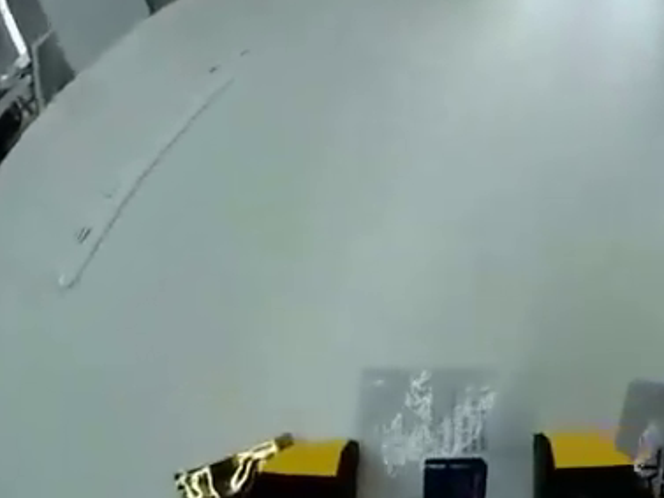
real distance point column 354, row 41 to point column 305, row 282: 240 millimetres
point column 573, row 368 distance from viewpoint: 114 millimetres
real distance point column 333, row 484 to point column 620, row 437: 106 millimetres
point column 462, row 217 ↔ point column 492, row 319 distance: 53 millimetres
